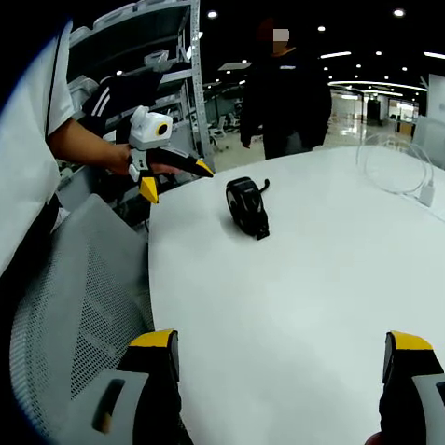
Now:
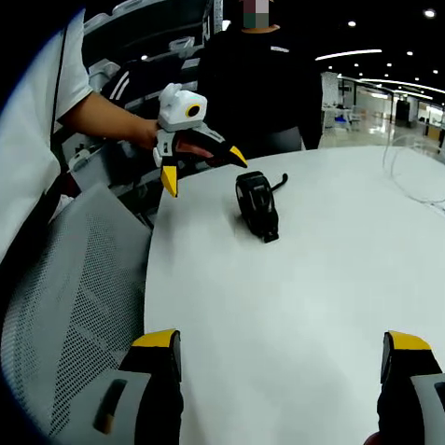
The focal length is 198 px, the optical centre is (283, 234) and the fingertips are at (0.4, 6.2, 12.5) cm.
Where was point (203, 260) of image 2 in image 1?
[198, 262]
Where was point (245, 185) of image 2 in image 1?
[237, 189]
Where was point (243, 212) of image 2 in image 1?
[234, 214]
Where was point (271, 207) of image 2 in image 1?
[260, 207]
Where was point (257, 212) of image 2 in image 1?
[249, 212]
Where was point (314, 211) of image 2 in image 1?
[298, 210]
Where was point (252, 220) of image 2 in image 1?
[244, 220]
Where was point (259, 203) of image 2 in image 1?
[251, 204]
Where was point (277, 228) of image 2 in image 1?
[267, 225]
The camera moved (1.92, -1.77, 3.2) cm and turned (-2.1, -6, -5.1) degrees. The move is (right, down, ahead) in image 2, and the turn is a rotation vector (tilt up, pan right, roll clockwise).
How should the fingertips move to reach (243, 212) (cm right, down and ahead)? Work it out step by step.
Same point in image 1: (234, 214)
Lens distortion: too large to triangulate
Estimated depth: about 31.6 cm
Right of the camera: about -6.4 cm
Down from the camera: about -3.7 cm
Offset = (right, down, depth) - fingertips = (-6.4, -3.7, 31.6) - (0.4, 6.2, 12.5) = (-6.8, -9.9, 19.1) cm
Between the fingers? no
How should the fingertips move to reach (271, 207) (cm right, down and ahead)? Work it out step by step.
Same point in image 1: (260, 207)
Lens distortion: small
Corrected for the turn = (260, 207) rotated by (2.1, 6, 5.1) degrees = (284, 199)
Disparity in x = 284 - 271 = 13 px
Pixels from centre = 284 - 283 = 1 px
Depth = (focal length * move right - pixels from centre * move ahead) / disparity = (198 * 1.92 - 1 * 3.2) / 13 = (380.16 - 3.2) / 13 = 376.96 / 13 = 29.0 cm
Right of the camera = (x - centre x) * depth / focal length = (271 - 283) * 29.0 / 198 = -1.8 cm
Down from the camera = (y - centre y) * depth / focal length = (207 - 234) * 29.0 / 198 = -4.0 cm
Offset = (right, down, depth) - fingertips = (-1.8, -4.0, 29.0) - (0.4, 6.2, 12.5) = (-2.2, -10.2, 16.5) cm
Between the fingers? no
